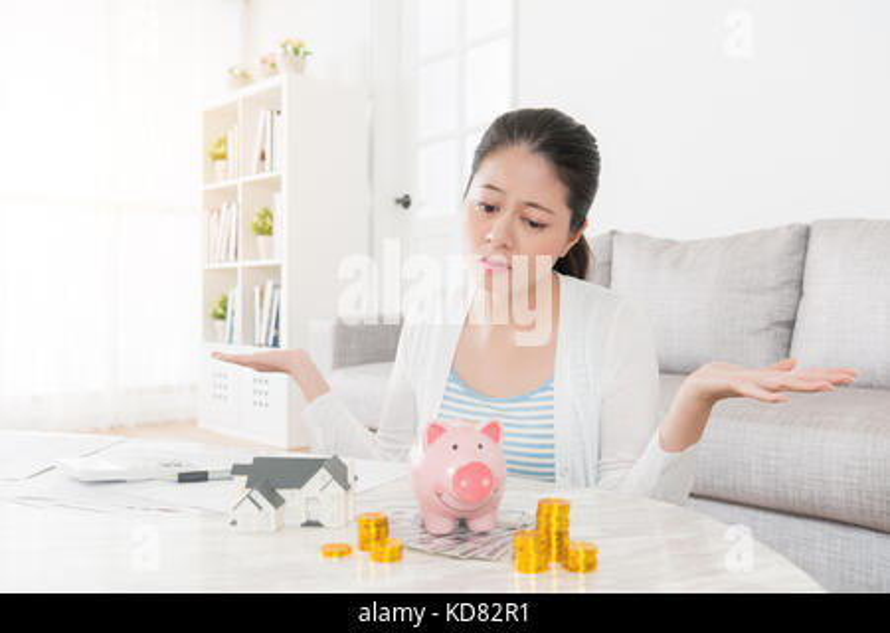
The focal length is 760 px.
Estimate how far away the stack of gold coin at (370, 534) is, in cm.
60.0
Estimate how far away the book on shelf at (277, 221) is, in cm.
343.6
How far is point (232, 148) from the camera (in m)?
3.727
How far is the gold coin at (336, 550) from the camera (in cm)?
59.2
